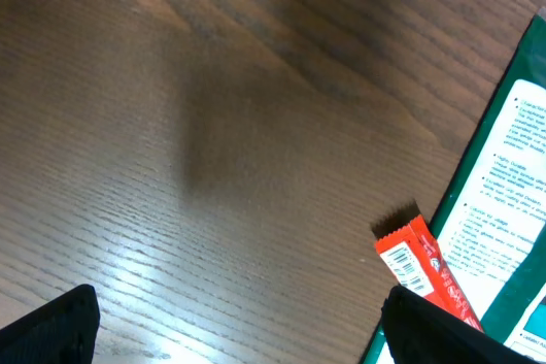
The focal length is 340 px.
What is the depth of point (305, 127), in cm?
19.5
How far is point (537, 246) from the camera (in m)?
0.196
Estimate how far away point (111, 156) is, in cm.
19.1
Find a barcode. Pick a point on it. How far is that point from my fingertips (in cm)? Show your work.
Where the fingertips would meet: pixel (235, 304), depth ≈ 9.5 cm
Barcode: pixel (399, 258), depth ≈ 19.1 cm
Forward = object depth - fingertip depth = 19.1 - 9.5 = 9.6 cm
Right of the fingertips ≈ 9.3 cm
Down from the fingertips ≈ 0.8 cm
Straight-line distance = sqrt(forward^2 + right^2 + down^2) = sqrt(9.6^2 + 9.3^2 + 0.8^2) = 13.4 cm
